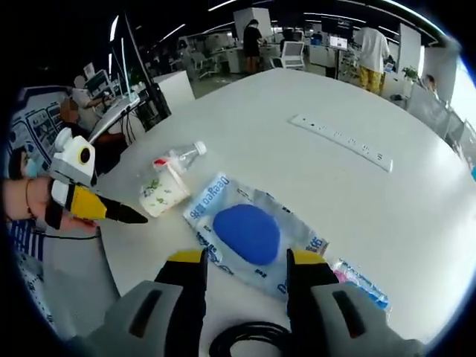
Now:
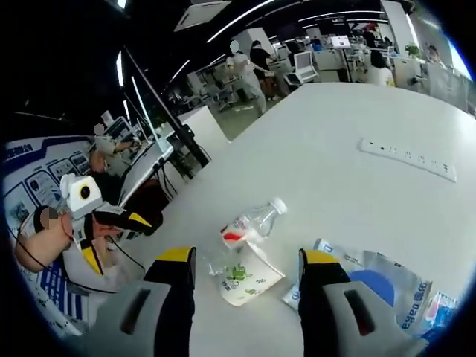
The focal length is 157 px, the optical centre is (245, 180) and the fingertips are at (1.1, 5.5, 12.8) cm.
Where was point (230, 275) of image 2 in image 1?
[149, 185]
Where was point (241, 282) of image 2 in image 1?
[154, 191]
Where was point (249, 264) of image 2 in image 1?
[163, 179]
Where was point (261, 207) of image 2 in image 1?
[187, 146]
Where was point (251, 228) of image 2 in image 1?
[173, 158]
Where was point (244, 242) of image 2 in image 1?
[165, 166]
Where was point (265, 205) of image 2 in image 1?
[191, 145]
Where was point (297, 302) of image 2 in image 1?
[195, 221]
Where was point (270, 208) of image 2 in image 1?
[193, 147]
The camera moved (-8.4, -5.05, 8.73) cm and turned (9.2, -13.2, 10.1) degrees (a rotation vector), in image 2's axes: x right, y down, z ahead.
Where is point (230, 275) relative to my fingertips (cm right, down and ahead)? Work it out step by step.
Match in image 1: (149, 185)
Lens distortion: too large to triangulate
Estimated depth ≈ 18.0 cm
Right of the camera ≈ -2.0 cm
Down from the camera ≈ 12.5 cm
Offset = (right, down, depth) - fingertips = (-2.0, 12.5, 18.0) - (1.1, 5.5, 12.8) = (-3.1, 7.0, 5.2) cm
Between the fingers? no
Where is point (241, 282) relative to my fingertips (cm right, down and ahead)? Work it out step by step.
Match in image 1: (154, 191)
Lens distortion: too large to triangulate
Estimated depth ≈ 16.9 cm
Right of the camera ≈ -0.6 cm
Down from the camera ≈ 13.0 cm
Offset = (right, down, depth) - fingertips = (-0.6, 13.0, 16.9) - (1.1, 5.5, 12.8) = (-1.7, 7.5, 4.1) cm
Between the fingers? no
